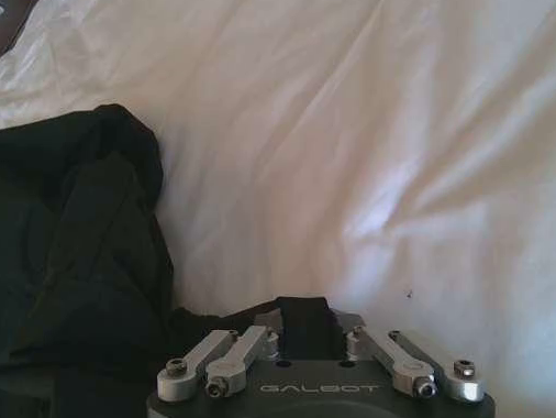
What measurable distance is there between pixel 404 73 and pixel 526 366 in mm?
187

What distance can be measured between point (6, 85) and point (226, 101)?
3.694ft

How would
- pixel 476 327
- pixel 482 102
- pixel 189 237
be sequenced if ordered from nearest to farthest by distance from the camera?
1. pixel 476 327
2. pixel 482 102
3. pixel 189 237

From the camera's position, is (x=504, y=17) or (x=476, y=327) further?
(x=504, y=17)

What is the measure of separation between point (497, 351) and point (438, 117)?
13.6cm

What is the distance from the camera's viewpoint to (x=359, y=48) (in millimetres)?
315

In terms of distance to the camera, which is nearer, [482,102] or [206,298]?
[482,102]

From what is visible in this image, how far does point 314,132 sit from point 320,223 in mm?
73

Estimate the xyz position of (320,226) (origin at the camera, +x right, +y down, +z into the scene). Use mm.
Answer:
(28, 11, 287)

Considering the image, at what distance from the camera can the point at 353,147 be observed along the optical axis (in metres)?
0.291

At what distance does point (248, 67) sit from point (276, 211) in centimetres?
16.2

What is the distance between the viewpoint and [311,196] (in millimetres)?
300

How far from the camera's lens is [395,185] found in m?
0.261

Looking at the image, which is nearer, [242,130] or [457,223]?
[457,223]

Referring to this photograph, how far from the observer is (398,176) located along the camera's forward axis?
0.261 m

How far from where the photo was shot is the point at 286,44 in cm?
38.0

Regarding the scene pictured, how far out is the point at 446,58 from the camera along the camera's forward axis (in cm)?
26.4

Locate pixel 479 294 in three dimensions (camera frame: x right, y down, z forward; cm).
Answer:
(10.1, 4.3, 21.2)

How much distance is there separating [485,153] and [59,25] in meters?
1.117

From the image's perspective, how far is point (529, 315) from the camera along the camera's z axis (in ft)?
0.641

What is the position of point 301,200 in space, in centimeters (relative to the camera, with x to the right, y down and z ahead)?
(1.7, -0.6, 30.5)

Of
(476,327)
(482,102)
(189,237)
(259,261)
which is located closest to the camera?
(476,327)

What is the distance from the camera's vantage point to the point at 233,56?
430mm
